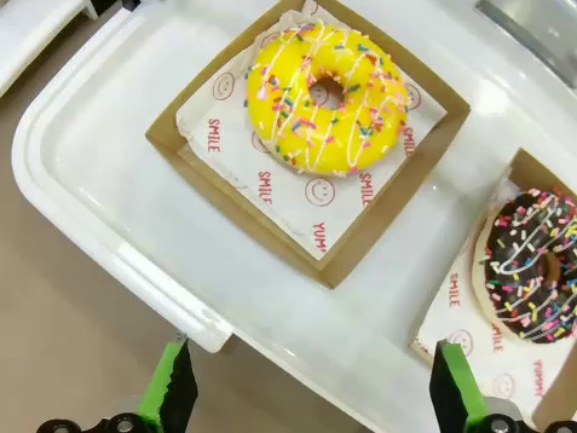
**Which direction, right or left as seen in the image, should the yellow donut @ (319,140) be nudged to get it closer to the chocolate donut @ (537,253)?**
Right

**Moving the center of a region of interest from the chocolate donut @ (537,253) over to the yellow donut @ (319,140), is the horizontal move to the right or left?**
Left

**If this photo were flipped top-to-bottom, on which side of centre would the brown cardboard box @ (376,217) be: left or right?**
Right

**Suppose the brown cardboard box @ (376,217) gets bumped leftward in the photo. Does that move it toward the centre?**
Yes

